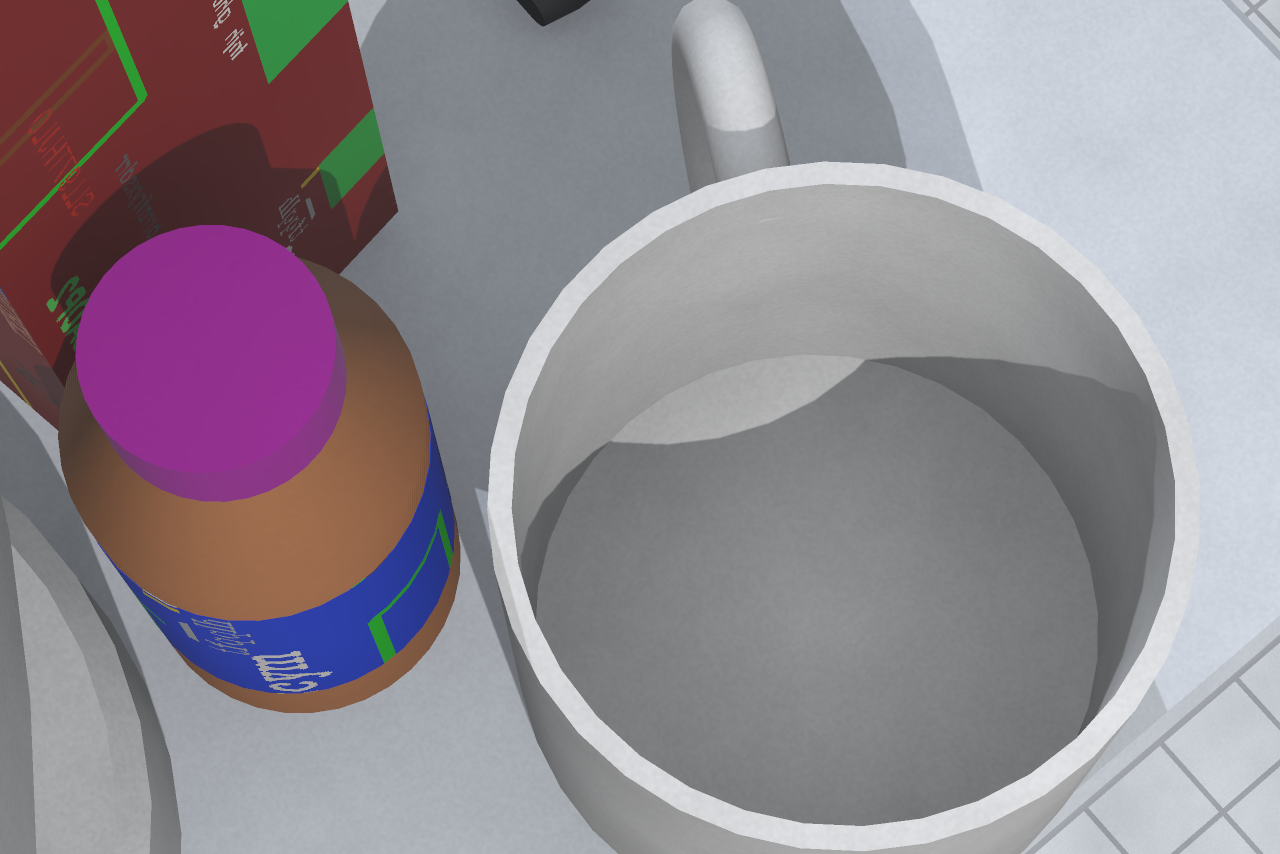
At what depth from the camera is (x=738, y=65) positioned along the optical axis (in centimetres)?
41.1

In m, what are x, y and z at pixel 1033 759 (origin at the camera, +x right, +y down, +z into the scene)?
(0.056, 0.047, 0.449)

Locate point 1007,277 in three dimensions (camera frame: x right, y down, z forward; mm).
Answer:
(48, -19, 410)

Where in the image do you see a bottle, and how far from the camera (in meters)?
[261, 468], 0.362 meters

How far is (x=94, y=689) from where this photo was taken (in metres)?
0.42

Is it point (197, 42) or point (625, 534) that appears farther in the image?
point (625, 534)

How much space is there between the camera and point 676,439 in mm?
463

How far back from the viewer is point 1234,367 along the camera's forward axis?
0.47m

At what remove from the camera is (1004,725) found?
451 millimetres

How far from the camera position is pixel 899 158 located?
0.48 m

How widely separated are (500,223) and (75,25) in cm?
14.3

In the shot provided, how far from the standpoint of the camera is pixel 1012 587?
17.96 inches

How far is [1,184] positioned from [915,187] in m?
0.12

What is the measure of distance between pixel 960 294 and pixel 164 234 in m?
0.12

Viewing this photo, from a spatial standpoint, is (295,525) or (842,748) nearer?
(295,525)

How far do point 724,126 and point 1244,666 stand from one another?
12.1cm

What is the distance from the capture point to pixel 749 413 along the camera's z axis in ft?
1.52

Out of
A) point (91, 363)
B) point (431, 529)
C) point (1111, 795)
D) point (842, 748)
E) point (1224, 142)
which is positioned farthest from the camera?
point (1111, 795)
